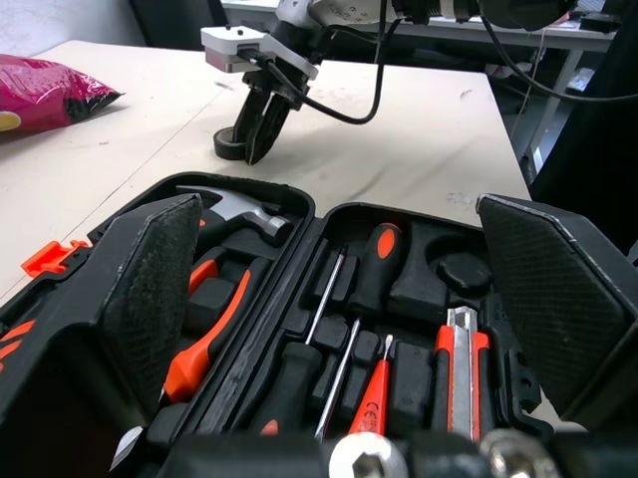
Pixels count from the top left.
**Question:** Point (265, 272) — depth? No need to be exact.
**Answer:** 0.25 metres

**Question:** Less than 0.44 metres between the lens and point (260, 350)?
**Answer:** yes

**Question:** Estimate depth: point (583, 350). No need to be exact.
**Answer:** 0.06 metres

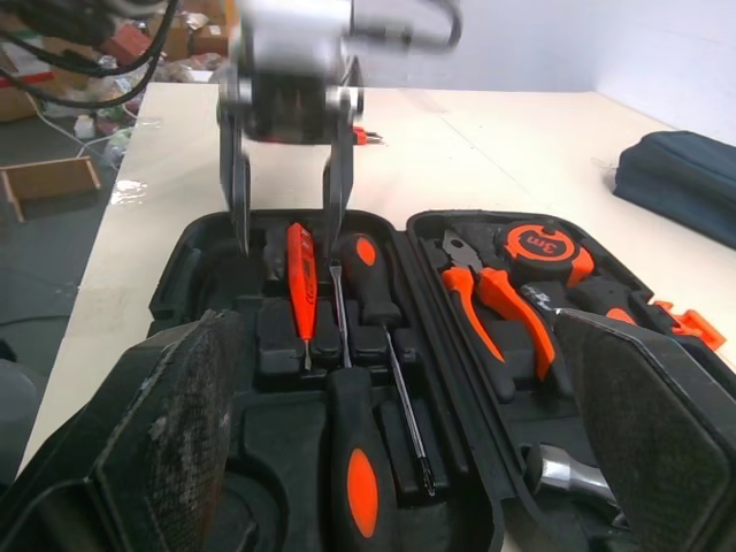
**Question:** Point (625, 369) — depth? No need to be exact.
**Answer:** 0.07 metres

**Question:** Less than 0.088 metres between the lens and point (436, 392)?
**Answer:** no

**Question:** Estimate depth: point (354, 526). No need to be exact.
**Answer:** 0.16 metres

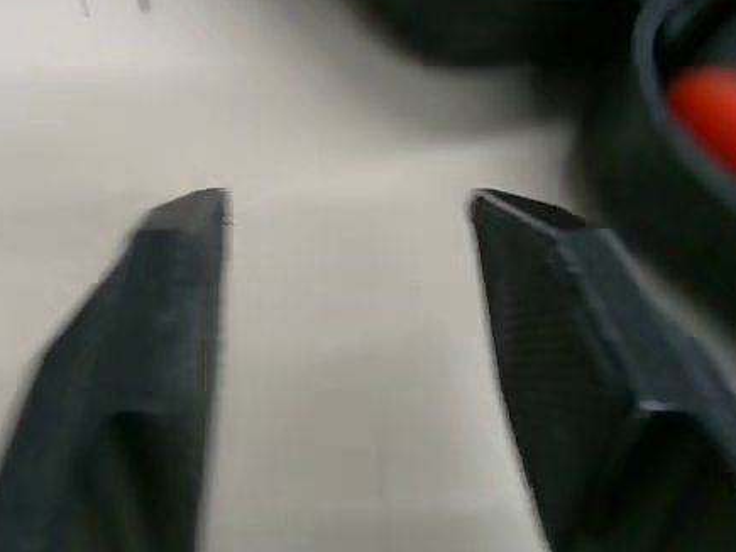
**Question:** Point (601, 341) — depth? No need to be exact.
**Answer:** 0.06 metres

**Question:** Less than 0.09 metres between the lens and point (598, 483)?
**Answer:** yes

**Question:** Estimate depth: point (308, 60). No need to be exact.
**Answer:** 0.14 metres

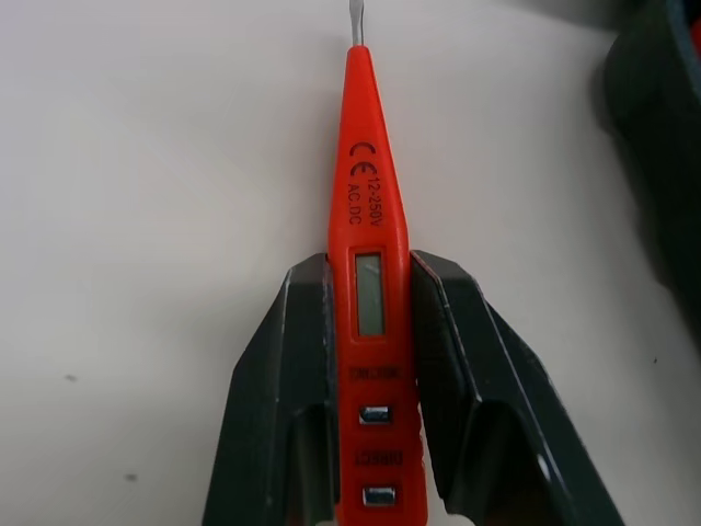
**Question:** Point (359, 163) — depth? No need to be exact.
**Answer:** 0.10 metres

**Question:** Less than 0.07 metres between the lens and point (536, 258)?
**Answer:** no

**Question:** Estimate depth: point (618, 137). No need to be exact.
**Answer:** 0.12 metres

